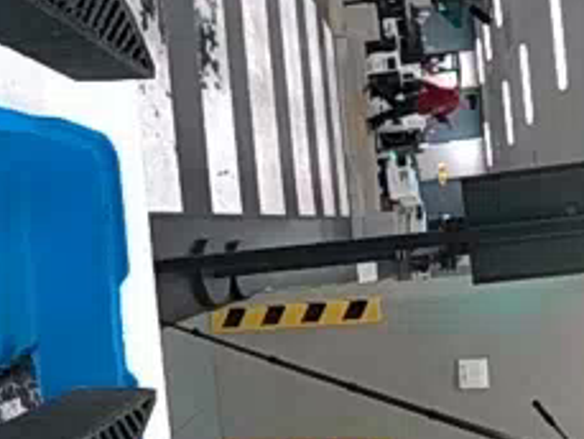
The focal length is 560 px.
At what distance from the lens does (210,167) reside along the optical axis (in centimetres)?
280.6

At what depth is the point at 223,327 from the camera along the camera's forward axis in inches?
103.09

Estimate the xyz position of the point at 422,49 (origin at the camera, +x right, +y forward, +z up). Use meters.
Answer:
(1.949, 8.124, 2.530)

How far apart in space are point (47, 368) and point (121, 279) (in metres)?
0.091

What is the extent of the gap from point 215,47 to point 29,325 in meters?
2.647

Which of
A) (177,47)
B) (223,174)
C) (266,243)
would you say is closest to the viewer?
(177,47)

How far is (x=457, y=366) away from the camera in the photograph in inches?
91.35

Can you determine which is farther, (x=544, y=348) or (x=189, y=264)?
(x=544, y=348)

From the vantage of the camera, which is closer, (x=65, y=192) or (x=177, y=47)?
(x=65, y=192)

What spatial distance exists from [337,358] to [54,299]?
6.911ft

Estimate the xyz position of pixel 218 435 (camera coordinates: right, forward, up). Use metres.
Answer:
(-0.325, 2.518, -0.970)

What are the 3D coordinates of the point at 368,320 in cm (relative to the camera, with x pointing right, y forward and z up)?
(34.4, 243.0, -44.7)

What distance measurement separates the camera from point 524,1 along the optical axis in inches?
284.55

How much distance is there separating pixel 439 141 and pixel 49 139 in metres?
9.036

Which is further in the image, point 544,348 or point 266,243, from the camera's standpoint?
point 266,243

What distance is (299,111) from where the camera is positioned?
14.646ft

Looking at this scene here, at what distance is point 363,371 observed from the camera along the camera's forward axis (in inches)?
95.80

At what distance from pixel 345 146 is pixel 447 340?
4.828 metres

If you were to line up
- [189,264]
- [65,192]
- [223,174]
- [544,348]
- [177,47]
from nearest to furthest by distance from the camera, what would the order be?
[65,192]
[189,264]
[544,348]
[177,47]
[223,174]

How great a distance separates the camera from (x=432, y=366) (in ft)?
7.716

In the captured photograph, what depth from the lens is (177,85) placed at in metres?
2.538

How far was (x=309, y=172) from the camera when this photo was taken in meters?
4.803

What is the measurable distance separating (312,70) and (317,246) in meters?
3.778
